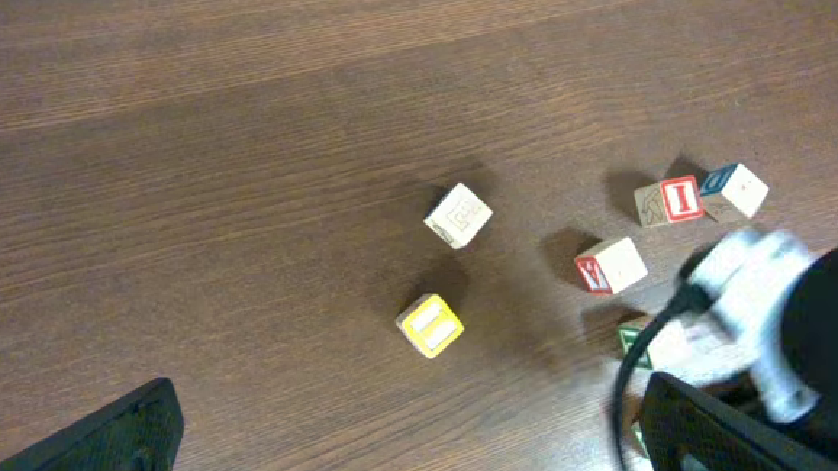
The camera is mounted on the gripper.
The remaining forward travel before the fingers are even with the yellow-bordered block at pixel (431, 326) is 17 cm.
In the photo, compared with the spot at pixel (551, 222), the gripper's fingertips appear lower.
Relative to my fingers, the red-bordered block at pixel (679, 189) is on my right.
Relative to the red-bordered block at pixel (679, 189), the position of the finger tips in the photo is lower.
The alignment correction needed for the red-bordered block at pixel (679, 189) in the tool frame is 19 cm to the right and 4 cm down.
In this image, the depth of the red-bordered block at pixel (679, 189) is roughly 33 cm.
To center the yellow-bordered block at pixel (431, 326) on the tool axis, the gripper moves 1 cm to the right and 11 cm down.
